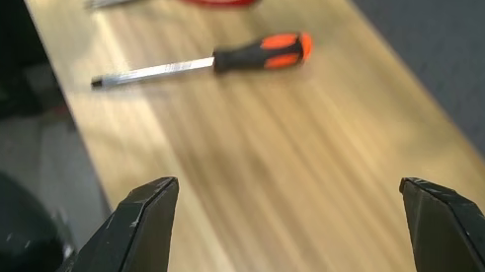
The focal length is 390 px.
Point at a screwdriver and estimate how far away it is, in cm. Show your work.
Pixel: (282, 50)
Edge pixels: (92, 82), (311, 45)
Size in pixels = √((311 − 92)² + (82 − 45)²) = 222 px
Actual size ≈ 17.9 cm
Distance from the camera = focal length × actual size ÷ size in pixels = 390 × 17.9 ÷ 222 = 31.4 cm
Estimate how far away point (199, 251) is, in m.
0.242
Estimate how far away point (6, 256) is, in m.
0.421
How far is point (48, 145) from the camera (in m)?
0.893
